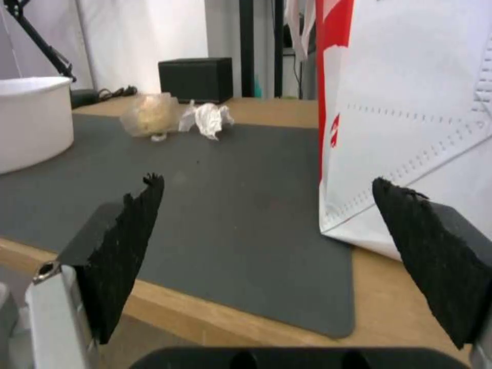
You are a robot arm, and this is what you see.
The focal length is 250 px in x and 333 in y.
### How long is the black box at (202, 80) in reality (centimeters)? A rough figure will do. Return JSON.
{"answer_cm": 22}

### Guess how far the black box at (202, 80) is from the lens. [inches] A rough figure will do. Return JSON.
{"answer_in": 29}

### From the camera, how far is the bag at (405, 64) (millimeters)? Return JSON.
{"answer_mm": 177}

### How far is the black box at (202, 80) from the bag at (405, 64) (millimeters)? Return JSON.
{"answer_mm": 631}

